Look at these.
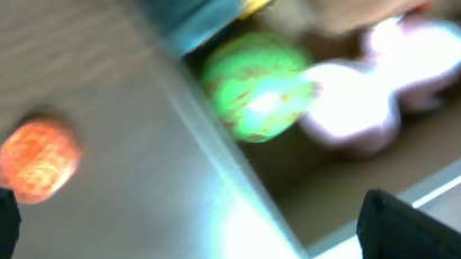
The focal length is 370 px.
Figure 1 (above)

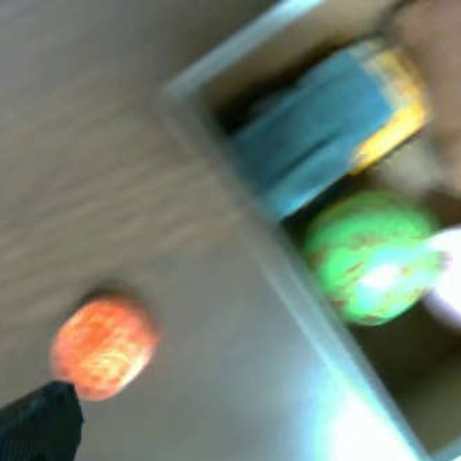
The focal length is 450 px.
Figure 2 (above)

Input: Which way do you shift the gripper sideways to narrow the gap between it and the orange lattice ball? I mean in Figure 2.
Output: left
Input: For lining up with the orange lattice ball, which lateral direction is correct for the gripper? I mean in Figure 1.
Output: left
